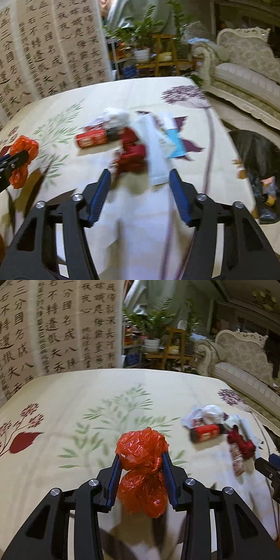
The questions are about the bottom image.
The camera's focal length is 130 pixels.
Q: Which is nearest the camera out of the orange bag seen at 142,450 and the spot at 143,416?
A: The orange bag seen at 142,450 is closest.
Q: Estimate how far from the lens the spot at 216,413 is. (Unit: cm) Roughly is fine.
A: The depth is 20 centimetres.
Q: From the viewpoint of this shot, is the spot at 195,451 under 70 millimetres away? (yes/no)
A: no
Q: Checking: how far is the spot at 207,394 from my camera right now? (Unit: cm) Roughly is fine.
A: It's about 32 centimetres away.
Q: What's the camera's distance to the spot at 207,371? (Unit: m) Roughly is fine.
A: Around 1.42 metres.
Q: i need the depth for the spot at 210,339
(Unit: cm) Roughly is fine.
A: It's roughly 197 centimetres from the lens.
